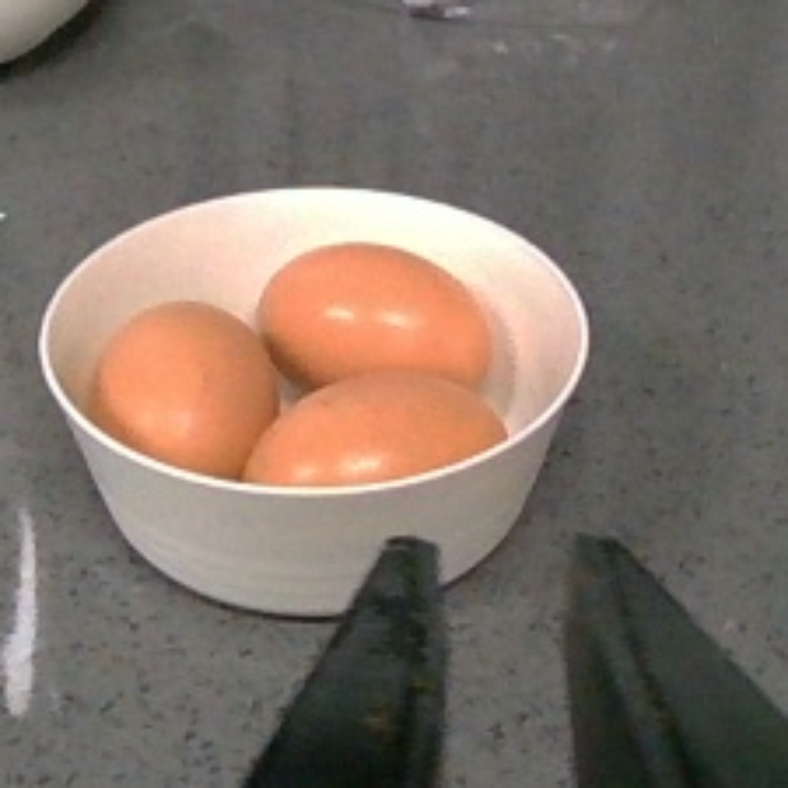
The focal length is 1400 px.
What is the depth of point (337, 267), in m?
0.332
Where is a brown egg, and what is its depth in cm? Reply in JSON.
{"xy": [372, 429], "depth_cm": 27.5}
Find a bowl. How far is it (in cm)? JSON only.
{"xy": [250, 544], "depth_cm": 26.8}
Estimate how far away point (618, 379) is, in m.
0.364
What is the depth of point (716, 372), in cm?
36.7
